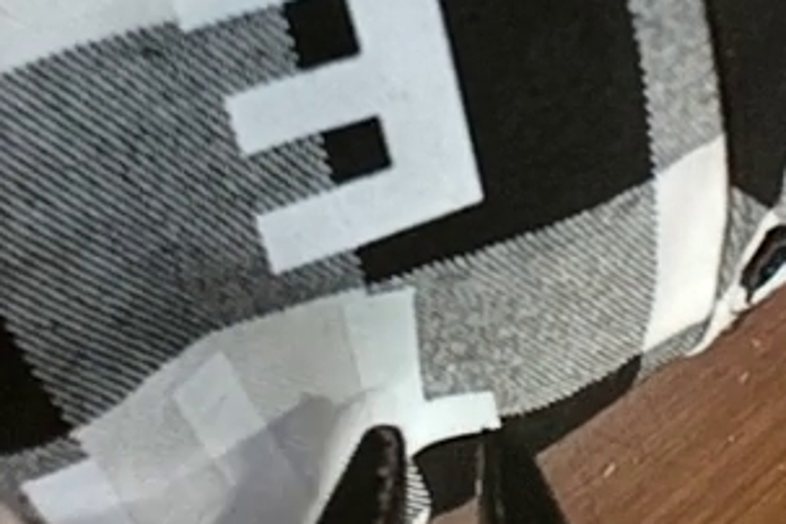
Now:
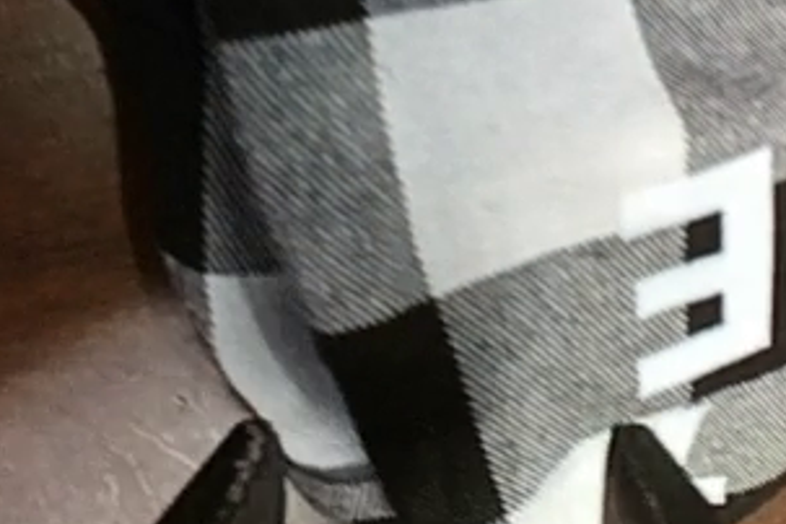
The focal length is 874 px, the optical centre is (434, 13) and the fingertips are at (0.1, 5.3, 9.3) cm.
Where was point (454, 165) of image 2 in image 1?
out of view
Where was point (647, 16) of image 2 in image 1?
out of view
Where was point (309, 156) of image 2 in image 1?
out of view
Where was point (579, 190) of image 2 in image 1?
out of view
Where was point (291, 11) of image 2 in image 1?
out of view
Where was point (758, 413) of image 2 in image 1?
[502, 303]
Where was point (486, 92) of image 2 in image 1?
out of view
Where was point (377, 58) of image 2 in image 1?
out of view
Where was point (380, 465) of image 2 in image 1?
out of view
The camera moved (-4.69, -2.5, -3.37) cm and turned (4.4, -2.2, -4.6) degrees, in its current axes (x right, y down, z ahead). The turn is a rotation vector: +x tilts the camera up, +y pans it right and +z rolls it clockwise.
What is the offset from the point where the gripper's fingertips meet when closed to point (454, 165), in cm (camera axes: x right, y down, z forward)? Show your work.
In image 1: out of view, so can't triangulate
Depth: about 10.4 cm
Right of the camera = (x - centre x) * depth / focal length = (454 - 434) * 10.4 / 874 = 0.2 cm
Down from the camera = (y - centre y) * depth / focal length = (165 - 13) * 10.4 / 874 = 1.8 cm
From the fingertips = (right, down, depth) - fingertips = (0.2, 1.8, 10.4) - (0.1, 5.3, 9.3) = (0.1, -3.5, 1.1) cm
Between the fingers? no
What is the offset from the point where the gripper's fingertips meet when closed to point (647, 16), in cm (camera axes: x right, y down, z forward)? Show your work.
In image 1: out of view, so can't triangulate
Depth: about 11.5 cm
Right of the camera = (x - centre x) * depth / focal length = (647 - 434) * 11.5 / 874 = 2.8 cm
Down from the camera = (y - centre y) * depth / focal length = (16 - 13) * 11.5 / 874 = 0.0 cm
From the fingertips = (right, down, depth) - fingertips = (2.8, 0.0, 11.5) - (0.1, 5.3, 9.3) = (2.7, -5.3, 2.2) cm
Between the fingers? no
